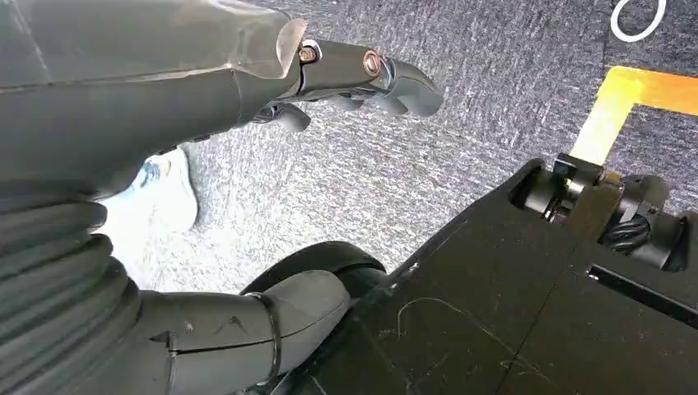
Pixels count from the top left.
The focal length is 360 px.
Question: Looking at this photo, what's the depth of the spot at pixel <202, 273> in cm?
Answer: around 103 cm

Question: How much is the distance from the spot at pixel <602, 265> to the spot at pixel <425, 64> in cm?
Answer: around 54 cm

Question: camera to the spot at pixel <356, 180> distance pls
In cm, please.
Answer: around 68 cm

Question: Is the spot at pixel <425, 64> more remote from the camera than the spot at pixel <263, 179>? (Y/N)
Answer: N

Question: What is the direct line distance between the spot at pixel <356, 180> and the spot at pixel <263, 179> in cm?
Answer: around 28 cm

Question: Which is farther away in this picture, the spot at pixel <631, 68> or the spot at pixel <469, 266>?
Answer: the spot at pixel <631, 68>

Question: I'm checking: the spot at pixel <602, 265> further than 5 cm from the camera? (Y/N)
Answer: Y

